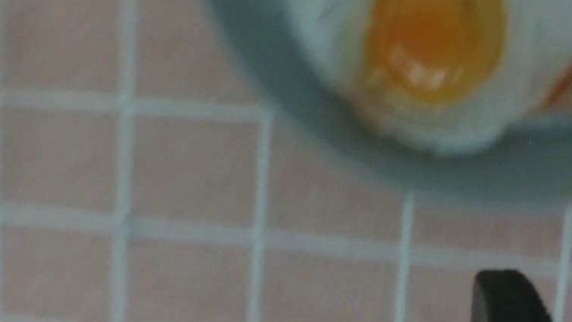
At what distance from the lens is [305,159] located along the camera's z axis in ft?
0.728

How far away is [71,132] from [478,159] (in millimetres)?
135

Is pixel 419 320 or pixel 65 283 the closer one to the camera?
pixel 419 320

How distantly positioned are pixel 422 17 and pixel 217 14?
6.1 centimetres

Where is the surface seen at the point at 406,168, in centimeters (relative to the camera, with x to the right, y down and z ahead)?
(3.6, 0.2, 20.5)

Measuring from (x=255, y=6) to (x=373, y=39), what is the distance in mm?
40

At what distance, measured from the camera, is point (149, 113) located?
23.2 cm

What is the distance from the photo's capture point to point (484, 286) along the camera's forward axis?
0.104 metres

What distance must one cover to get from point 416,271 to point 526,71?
71 mm

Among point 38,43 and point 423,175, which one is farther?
point 38,43

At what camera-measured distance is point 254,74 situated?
20.7 cm

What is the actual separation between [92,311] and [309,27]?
0.125 metres

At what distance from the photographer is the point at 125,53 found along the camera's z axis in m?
0.231

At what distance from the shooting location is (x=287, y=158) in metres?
0.223

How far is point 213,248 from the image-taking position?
233 mm

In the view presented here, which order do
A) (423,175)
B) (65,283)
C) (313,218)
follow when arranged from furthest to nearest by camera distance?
(65,283), (313,218), (423,175)

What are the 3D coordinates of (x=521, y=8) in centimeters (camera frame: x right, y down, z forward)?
(6.6, -4.3, 19.1)

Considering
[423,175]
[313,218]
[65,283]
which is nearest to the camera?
[423,175]

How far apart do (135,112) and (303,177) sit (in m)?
0.061

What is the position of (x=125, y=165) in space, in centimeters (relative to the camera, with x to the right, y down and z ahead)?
(-5.4, 0.2, 23.6)

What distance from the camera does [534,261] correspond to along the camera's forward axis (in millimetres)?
210

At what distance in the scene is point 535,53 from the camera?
194mm
